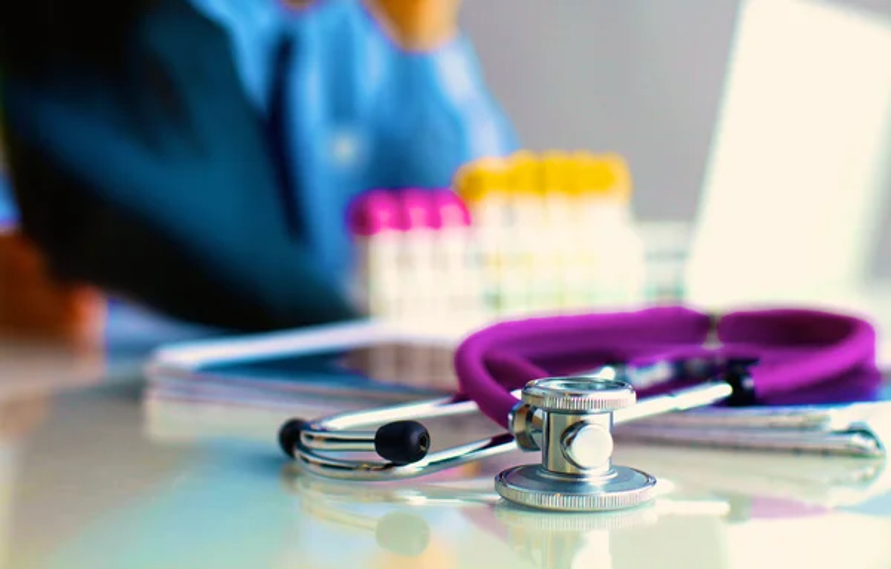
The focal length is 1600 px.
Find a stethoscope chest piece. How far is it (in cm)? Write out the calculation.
Location: (575, 449)
Endpoints: (575, 378), (575, 510)
Span in the image = 510 − 378 = 132 px
Real span ≈ 4.1 cm
Depth = focal length × real span ÷ span in the image = 1600 × 4.1 ÷ 132 = 49.7 cm
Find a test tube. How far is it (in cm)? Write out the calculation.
Location: (487, 223)
Endpoints: (481, 161), (498, 314)
Span in the image = √((498 − 481)² + (314 − 161)²) = 154 px
Real span ≈ 8.4 cm
Depth = focal length × real span ÷ span in the image = 1600 × 8.4 ÷ 154 = 87.3 cm
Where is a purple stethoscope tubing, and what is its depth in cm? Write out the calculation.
Location: (657, 342)
Endpoints: (455, 357), (873, 336)
Span in the image = √((873 − 455)² + (357 − 336)²) = 419 px
Real span ≈ 15.7 cm
Depth = focal length × real span ÷ span in the image = 1600 × 15.7 ÷ 419 = 60.0 cm
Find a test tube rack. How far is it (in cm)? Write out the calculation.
Location: (513, 244)
Endpoints: (358, 253), (676, 232)
Span in the image = √((676 − 358)² + (253 − 232)²) = 319 px
Real span ≈ 17.2 cm
Depth = focal length × real span ÷ span in the image = 1600 × 17.2 ÷ 319 = 86.3 cm
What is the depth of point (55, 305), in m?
1.02
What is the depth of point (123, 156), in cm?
91.3
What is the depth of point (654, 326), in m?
0.62
